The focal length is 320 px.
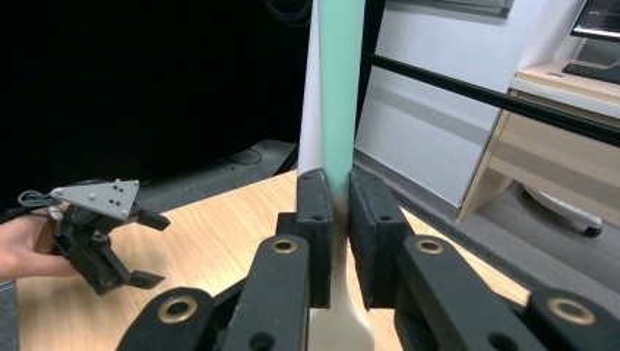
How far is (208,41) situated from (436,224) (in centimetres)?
137.1

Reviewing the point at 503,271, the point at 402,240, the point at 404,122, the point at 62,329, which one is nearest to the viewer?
the point at 402,240

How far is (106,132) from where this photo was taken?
133.4cm

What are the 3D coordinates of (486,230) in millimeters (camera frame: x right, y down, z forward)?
(860, 269, 1539)

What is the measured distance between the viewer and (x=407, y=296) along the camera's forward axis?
71mm

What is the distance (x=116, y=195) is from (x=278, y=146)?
1.802 m

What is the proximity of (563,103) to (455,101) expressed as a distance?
41.4cm

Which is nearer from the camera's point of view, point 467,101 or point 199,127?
point 467,101

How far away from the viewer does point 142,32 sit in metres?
1.235

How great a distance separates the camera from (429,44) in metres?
1.450

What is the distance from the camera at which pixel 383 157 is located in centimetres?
188.0

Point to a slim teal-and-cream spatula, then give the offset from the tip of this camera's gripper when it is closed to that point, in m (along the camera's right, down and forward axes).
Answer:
(339, 94), offset (-0.001, -0.028, -0.026)

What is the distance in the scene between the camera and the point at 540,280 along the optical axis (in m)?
1.293

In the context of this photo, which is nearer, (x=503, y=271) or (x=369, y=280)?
(x=369, y=280)

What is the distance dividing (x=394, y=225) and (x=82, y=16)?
141.1cm

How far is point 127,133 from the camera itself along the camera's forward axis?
1399 millimetres

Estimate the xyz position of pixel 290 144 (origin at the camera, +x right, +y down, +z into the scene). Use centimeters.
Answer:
(-13.1, -21.2, 217.9)

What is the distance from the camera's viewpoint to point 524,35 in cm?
115.6
